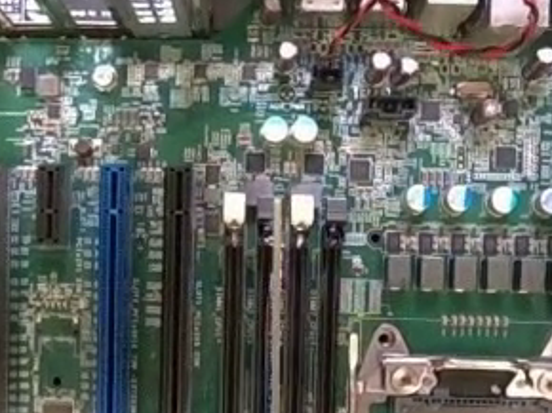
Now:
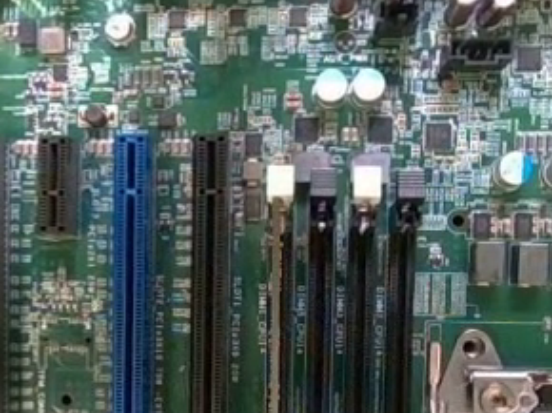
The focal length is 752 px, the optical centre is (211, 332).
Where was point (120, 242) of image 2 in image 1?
[104, 252]
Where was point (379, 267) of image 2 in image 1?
[312, 274]
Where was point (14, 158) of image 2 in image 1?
[14, 181]
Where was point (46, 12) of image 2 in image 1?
[43, 61]
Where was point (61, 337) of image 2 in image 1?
[53, 329]
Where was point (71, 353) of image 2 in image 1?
[61, 342]
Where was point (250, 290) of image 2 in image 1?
[209, 292]
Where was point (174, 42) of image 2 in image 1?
[149, 89]
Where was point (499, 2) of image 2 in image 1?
[406, 69]
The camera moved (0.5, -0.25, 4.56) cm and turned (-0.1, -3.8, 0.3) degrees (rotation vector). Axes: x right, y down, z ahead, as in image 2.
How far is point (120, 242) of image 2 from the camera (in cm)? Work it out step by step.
Match in image 1: (104, 252)
Lens distortion: small
Without the rotation = (104, 252) rotated by (0.1, 3.8, -0.3) degrees = (154, 252)
Disparity in x = 154 - 120 = 34 px
Pixels from centre = 154 - 211 = -57 px
Depth = (focal length * move right - pixels from centre * move ahead) / disparity = (752 * 0.5 - (-57) * 4.56) / 34 = (376 - (-259.92)) / 34 = 635.92 / 34 = 18.7 cm
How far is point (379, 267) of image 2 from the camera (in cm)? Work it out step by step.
Match in image 1: (312, 274)
Lens distortion: small
Without the rotation = (312, 274) rotated by (0.1, 3.8, -0.3) degrees = (363, 271)
Disparity in x = 363 - 379 = -16 px
Pixels from centre = 363 - 211 = 152 px
Depth = (focal length * move right - pixels from centre * move ahead) / disparity = (752 * 0.5 - 152 * 4.56) / (-16) = (376 - 693.12) / (-16) = -317.12 / (-16) = 19.8 cm
